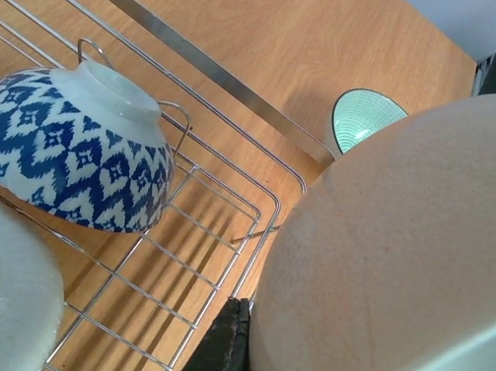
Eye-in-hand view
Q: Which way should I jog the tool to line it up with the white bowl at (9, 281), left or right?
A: left
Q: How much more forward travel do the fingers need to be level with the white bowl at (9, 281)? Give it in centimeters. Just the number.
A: 4.6
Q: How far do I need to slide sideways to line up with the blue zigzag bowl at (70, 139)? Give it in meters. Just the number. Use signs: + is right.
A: -0.093
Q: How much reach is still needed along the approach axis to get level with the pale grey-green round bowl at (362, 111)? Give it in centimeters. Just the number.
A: 32.1
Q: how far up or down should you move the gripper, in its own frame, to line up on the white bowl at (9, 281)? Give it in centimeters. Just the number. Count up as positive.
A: -2.8
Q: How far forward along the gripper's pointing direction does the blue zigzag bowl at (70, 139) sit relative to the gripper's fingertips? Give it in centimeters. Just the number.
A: 9.6
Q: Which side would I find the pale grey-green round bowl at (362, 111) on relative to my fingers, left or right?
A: right
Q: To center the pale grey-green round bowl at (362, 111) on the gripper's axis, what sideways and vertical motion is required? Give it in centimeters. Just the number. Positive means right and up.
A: 9.1, -3.3
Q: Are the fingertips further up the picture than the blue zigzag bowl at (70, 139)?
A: no
